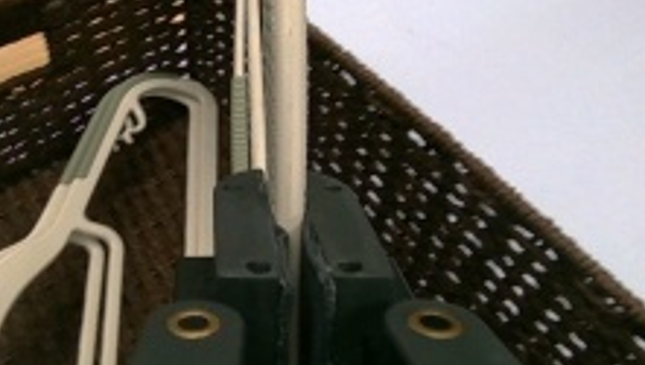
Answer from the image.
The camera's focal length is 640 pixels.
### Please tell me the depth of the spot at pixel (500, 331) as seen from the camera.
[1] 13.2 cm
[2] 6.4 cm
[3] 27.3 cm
[3] 27.3 cm

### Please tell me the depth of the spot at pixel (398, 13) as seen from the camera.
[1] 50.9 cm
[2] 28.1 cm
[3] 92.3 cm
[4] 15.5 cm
[1] 50.9 cm

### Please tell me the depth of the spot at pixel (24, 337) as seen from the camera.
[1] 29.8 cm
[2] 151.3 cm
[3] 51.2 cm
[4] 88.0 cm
[1] 29.8 cm

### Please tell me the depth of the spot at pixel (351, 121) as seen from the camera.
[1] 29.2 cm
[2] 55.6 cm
[1] 29.2 cm

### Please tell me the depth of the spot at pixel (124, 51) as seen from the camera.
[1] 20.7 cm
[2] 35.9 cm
[2] 35.9 cm

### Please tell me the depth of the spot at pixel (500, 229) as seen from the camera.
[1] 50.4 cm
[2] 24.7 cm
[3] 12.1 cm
[2] 24.7 cm

